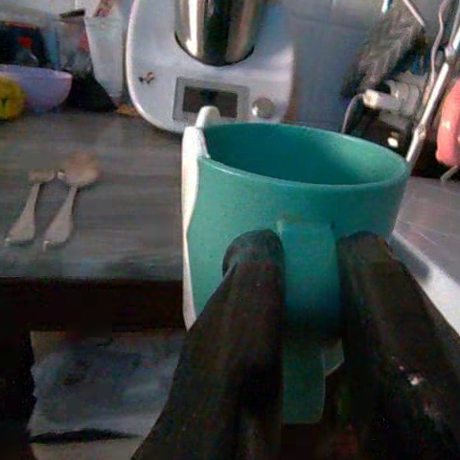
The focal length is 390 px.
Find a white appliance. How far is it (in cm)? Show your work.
Location: (171, 85)
Edge pixels: (126, 66), (292, 66)
Size in the image = 292 - 126 = 166 px
Actual size ≈ 28.7 cm
Distance from the camera = focal length × actual size / size in the image = 390 × 28.7 / 166 = 67.4 cm
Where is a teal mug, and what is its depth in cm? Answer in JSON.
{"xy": [313, 186], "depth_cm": 10.1}
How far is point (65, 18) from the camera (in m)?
0.747
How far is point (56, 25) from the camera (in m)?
0.783
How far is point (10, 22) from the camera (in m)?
0.744
